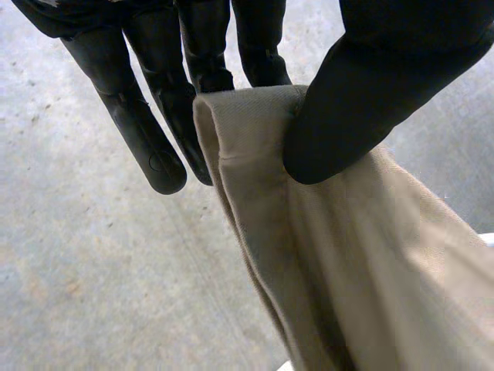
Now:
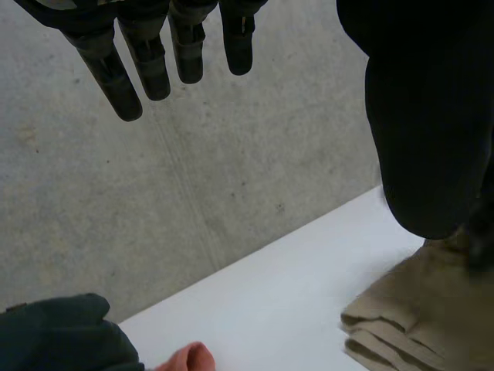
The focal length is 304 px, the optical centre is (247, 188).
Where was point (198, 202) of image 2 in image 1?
[234, 315]
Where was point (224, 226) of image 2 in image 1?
[262, 334]
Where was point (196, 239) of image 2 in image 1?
[237, 354]
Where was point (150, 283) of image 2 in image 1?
out of view
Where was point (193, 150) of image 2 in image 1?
[221, 264]
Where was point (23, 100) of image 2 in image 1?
[66, 255]
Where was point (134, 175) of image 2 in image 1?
[171, 302]
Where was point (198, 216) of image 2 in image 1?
[236, 329]
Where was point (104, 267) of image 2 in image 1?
out of view
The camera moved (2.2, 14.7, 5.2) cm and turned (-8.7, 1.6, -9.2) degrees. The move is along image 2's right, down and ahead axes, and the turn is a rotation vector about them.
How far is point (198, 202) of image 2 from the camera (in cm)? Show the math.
In image 1: (234, 315)
Lens distortion: small
With the camera's turn undone = (234, 315) rotated by (8.7, -1.6, 9.2) degrees = (211, 260)
Disparity in y = 260 - 202 = 58 px
Pixels from centre = 260 - 188 = 72 px
Depth = (focal length · move down - pixels from centre · move ahead) / disparity = (304 · 14.7 - 72 · 5.2) / 58 = (4468.8 - 374.4) / 58 = 4094.4 / 58 = 70.6 cm
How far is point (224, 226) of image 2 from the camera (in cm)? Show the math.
In image 1: (262, 334)
Lens distortion: small
With the camera's turn undone = (262, 334) rotated by (8.7, -1.6, 9.2) degrees = (234, 281)
Disparity in y = 281 - 226 = 55 px
Pixels from centre = 281 - 188 = 93 px
Depth = (focal length · move down - pixels from centre · move ahead) / disparity = (304 · 14.7 - 93 · 5.2) / 55 = (4468.8 - 483.6) / 55 = 3985.2 / 55 = 72.5 cm
